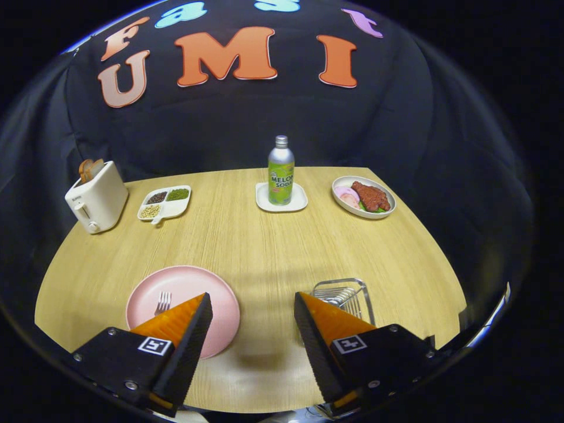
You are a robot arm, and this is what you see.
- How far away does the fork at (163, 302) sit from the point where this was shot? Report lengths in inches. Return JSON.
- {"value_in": 9.9}
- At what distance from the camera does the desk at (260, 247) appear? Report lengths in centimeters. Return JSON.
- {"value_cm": 39.1}
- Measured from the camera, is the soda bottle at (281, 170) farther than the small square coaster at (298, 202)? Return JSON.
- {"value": false}
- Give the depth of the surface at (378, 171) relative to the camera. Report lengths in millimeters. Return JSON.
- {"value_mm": 824}
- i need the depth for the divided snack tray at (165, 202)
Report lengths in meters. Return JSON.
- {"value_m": 0.472}
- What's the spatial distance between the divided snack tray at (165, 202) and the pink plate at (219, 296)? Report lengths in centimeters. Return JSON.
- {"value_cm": 35.6}
